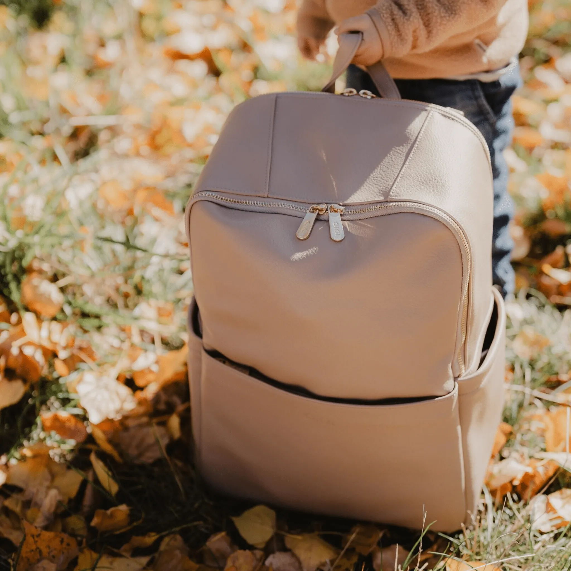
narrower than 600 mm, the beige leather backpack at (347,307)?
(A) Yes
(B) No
(A) Yes
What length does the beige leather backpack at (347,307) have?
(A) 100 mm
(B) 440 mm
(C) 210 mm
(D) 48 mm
(B) 440 mm
